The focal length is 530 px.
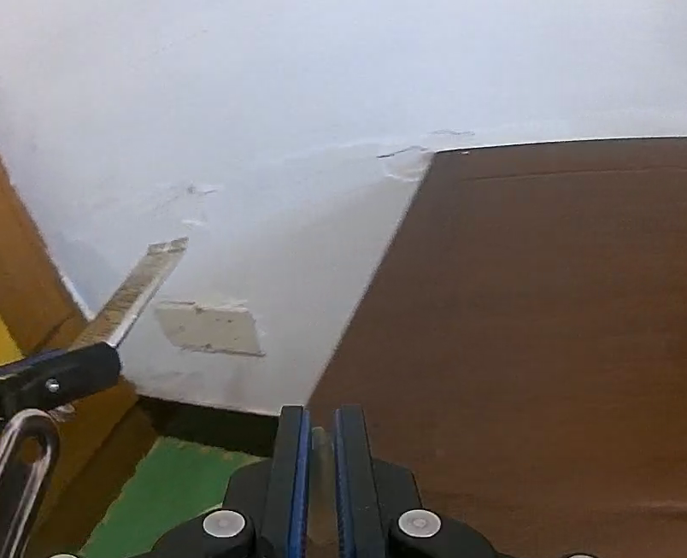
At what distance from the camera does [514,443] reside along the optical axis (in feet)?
0.638

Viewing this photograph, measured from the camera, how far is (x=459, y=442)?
20.4 cm

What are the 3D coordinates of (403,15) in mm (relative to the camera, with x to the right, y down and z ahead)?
(50, -211, 388)

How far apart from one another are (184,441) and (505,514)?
35.23 inches

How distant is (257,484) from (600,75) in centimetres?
39.2

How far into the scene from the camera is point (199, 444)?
0.938m

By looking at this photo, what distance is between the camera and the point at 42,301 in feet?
2.485

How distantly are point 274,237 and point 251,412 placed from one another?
0.361 meters

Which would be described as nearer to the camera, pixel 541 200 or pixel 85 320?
pixel 541 200

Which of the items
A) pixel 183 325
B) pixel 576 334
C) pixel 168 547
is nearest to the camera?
pixel 168 547

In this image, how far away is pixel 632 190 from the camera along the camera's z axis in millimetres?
313

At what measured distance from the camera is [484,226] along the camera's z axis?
1.078 feet

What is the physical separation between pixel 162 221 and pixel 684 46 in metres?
0.595

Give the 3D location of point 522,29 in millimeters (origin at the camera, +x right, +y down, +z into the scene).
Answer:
(139, -192, 361)

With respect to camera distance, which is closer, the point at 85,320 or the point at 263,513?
the point at 263,513

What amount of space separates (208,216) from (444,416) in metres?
0.456

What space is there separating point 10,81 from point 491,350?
2.269ft

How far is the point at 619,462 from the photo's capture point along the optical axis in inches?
6.74

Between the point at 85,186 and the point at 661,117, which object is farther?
the point at 85,186

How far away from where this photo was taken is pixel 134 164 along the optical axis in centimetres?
59.5

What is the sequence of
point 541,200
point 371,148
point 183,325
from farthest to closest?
point 183,325
point 371,148
point 541,200

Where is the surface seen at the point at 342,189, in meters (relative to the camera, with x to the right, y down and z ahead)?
(-0.001, -0.088, 0.514)

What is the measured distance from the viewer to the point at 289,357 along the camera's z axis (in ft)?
2.313
